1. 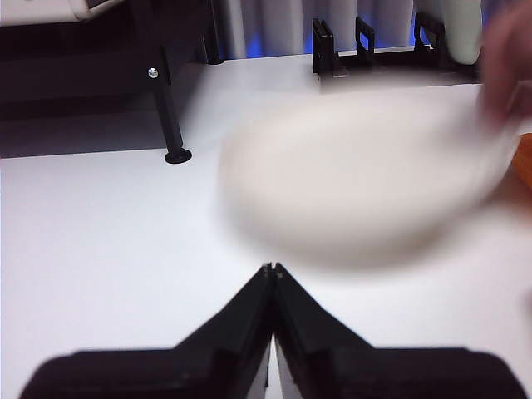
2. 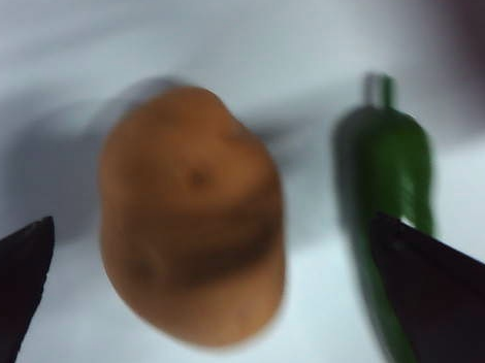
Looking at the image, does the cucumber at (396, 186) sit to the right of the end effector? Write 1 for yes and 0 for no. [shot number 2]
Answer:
1
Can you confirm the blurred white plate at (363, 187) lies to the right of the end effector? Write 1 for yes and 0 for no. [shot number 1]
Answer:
1
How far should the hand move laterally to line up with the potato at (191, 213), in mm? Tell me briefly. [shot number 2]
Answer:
Something like 7 millimeters left.
